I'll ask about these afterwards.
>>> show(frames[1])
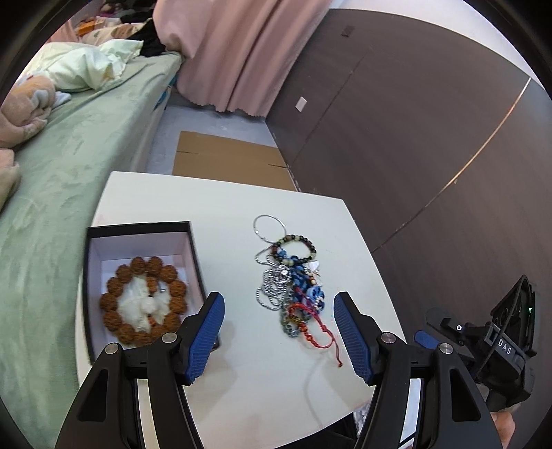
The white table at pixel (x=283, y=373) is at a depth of 19 cm.
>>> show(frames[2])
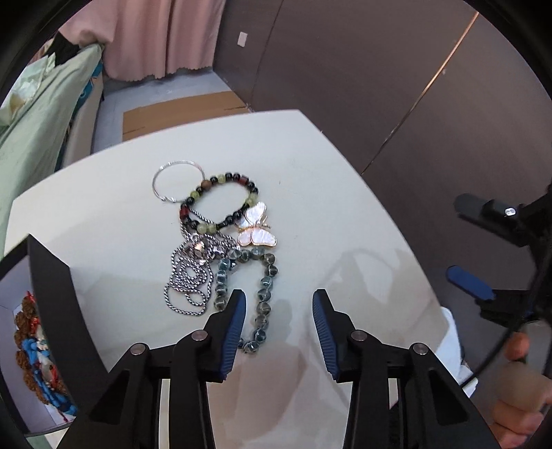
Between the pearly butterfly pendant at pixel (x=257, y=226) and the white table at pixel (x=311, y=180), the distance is 8 cm.
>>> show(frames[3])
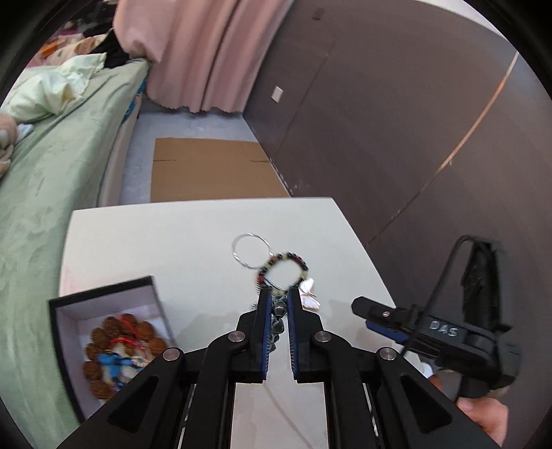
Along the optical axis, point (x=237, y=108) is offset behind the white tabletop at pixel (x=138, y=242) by 117 cm.
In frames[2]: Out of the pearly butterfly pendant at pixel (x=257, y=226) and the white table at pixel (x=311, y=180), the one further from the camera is the white table.
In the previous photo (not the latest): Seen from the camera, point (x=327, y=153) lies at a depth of 24 cm.
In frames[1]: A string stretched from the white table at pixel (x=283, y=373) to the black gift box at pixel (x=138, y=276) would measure 18 cm.
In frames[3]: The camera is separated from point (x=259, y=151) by 125 cm.
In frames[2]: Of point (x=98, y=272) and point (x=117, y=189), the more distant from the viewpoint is point (x=117, y=189).
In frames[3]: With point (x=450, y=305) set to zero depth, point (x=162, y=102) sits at 64 cm.
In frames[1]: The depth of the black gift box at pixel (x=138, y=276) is 18 cm.
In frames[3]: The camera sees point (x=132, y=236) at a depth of 21 cm.
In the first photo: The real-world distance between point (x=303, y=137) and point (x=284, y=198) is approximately 95 cm.
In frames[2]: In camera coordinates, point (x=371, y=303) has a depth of 17 cm.
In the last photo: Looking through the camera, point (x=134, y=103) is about 65 cm away.
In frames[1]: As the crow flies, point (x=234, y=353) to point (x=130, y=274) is 13 cm.
